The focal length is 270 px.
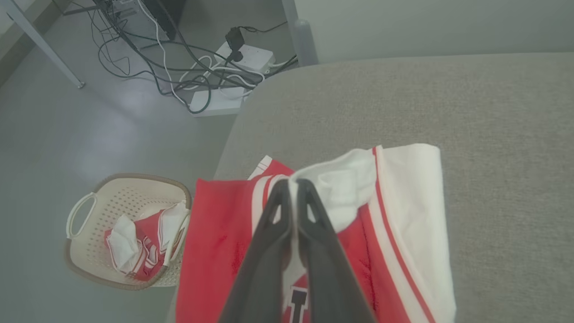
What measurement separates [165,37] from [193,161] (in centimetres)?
66.8

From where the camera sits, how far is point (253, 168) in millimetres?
324

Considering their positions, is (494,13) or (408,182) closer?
(408,182)

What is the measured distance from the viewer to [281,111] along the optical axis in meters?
0.366

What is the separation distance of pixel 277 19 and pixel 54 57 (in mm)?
937

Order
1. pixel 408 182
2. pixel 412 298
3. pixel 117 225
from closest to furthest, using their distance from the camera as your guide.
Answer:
pixel 412 298, pixel 408 182, pixel 117 225

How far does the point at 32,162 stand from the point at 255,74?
3.261 feet

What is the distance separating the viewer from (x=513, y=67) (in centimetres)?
29.2

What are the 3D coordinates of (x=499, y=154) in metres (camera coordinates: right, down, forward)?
(0.194, -0.006, 0.237)

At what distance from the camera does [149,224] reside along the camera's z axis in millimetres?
718

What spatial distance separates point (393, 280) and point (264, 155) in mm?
205

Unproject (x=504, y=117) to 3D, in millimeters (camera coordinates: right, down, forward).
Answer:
(215, -44, 257)

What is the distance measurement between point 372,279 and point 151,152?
0.933 m

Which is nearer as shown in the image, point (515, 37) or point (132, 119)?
point (515, 37)

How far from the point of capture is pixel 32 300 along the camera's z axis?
2.612 feet

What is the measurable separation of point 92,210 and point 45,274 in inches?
14.68

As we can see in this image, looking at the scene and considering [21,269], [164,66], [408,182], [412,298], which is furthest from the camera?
[164,66]

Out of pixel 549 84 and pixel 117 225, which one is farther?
pixel 117 225

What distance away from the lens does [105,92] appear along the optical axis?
1211mm

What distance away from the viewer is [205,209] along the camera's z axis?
0.578 feet

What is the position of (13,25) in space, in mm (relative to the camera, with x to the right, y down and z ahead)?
(-1817, -901, 1790)

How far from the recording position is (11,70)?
164.6 centimetres

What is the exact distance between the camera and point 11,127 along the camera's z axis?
1.299m
